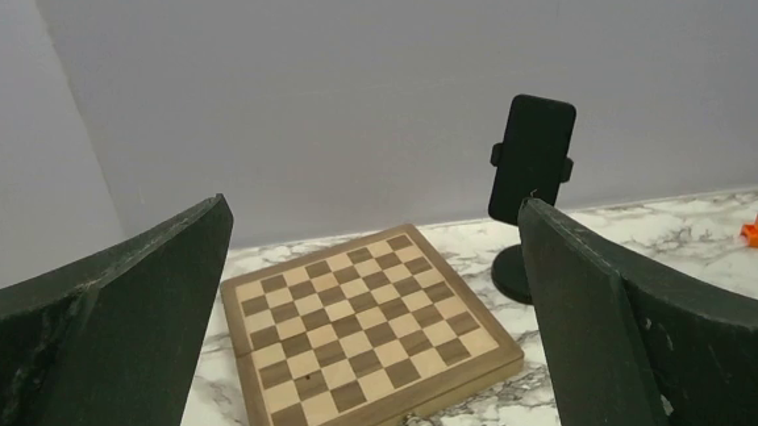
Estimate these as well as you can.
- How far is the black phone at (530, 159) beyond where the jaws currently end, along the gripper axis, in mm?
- approx. 269mm
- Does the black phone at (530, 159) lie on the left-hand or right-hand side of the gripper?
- right
